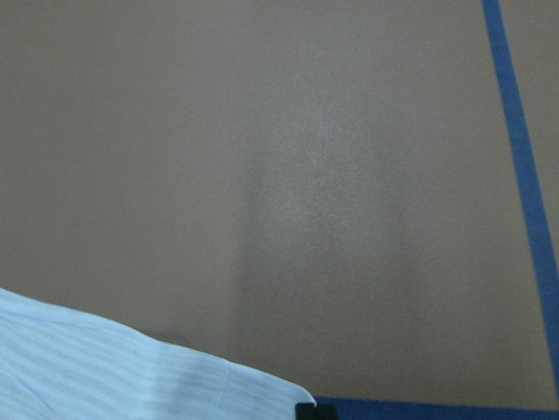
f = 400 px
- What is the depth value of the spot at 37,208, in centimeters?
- The spot at 37,208 sits about 20.9 centimeters away.
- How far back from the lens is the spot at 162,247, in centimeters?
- It's about 19.7 centimeters away.
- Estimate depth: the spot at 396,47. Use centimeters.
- Its depth is about 23.8 centimeters.
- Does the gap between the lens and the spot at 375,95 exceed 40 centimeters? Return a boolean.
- False
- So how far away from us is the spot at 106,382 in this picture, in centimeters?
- Around 17.1 centimeters.
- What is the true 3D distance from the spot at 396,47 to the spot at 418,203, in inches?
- That's roughly 4.0 inches.
